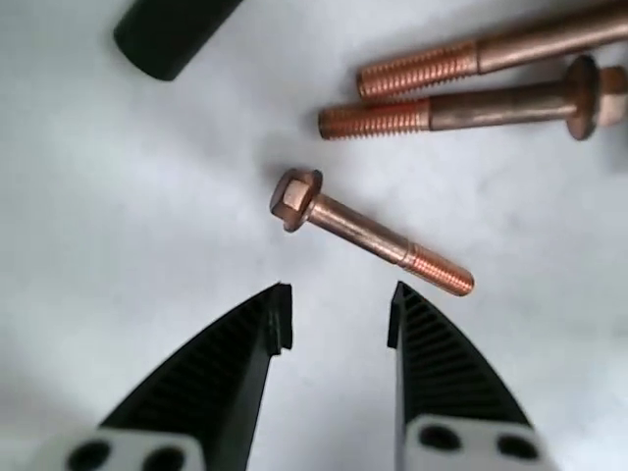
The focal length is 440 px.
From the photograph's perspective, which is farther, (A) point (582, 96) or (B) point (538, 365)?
(B) point (538, 365)

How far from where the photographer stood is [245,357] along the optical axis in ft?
0.334

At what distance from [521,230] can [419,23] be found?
7.5cm

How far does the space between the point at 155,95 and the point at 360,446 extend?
18.6 cm

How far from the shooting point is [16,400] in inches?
9.05

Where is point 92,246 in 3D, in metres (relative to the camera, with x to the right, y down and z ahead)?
(-0.085, 0.004, 0.171)

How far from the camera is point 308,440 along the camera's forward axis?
0.224 m

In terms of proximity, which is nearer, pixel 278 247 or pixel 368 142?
pixel 368 142

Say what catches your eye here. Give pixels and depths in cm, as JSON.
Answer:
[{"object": "loose sleeve", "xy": [172, 33], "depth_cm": 11.0}, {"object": "lone bolt", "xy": [368, 235], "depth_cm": 14.4}]

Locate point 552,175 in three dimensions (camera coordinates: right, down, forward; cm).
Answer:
(7.3, -1.9, 13.7)

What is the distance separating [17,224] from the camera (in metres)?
0.168

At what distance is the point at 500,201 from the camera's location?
143 millimetres

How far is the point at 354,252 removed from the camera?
160 millimetres

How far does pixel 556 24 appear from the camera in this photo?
106mm

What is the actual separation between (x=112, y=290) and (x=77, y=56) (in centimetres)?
9.2

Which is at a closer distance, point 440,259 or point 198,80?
point 198,80

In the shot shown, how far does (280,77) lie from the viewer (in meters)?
0.130

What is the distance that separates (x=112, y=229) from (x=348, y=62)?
0.344 feet
